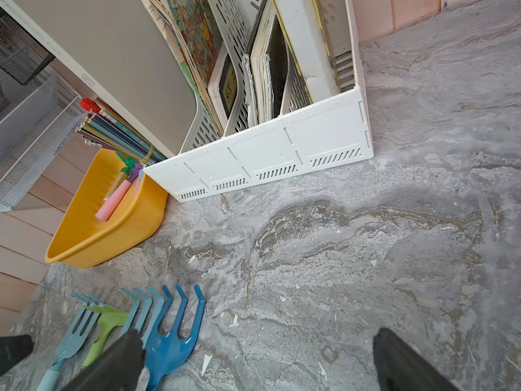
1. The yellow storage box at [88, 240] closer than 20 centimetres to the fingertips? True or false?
false
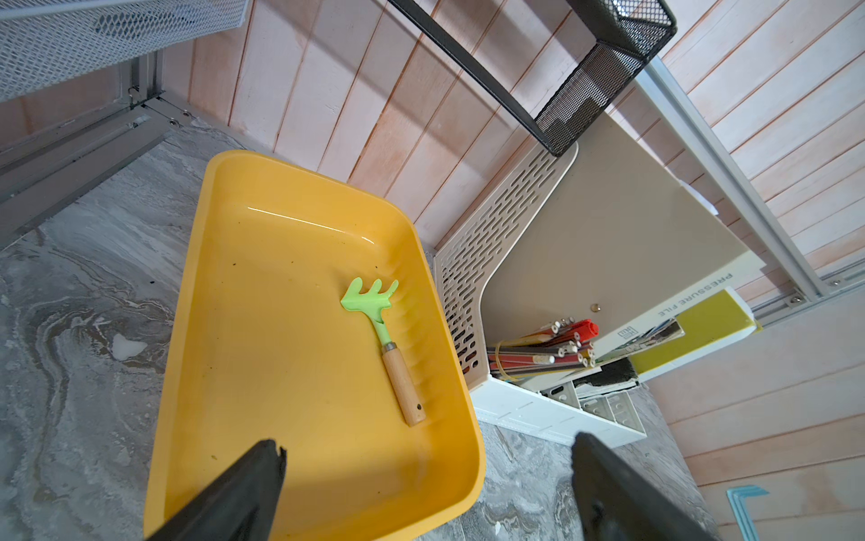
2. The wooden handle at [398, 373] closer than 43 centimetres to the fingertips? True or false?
true
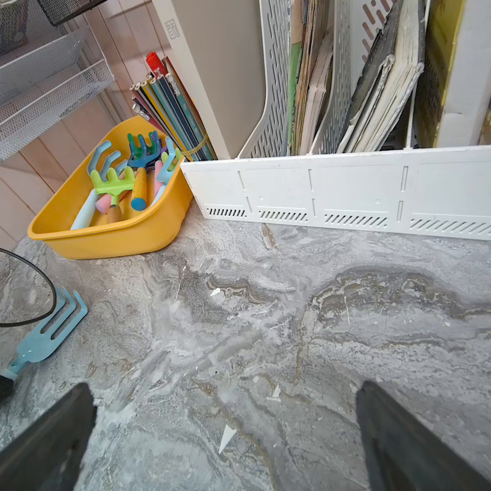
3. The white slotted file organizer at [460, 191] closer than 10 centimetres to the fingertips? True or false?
false
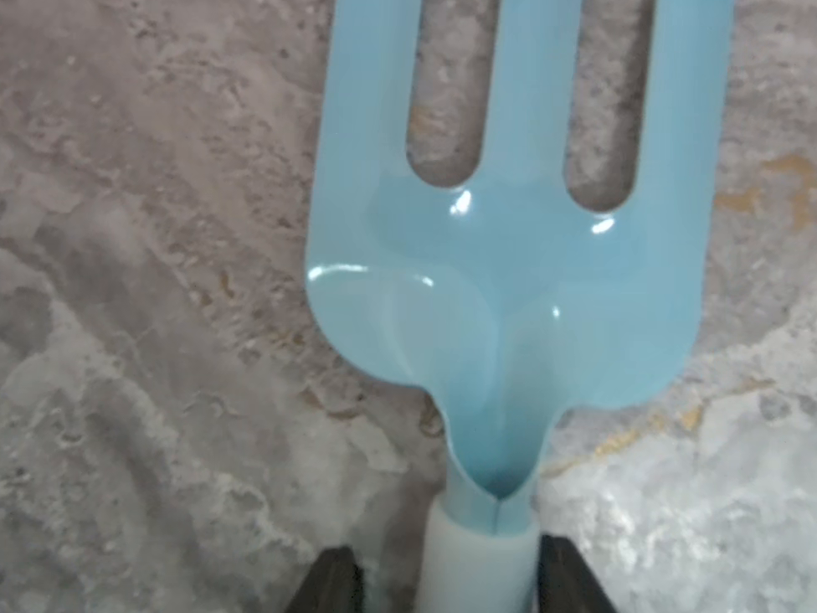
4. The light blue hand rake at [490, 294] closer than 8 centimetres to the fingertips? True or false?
true
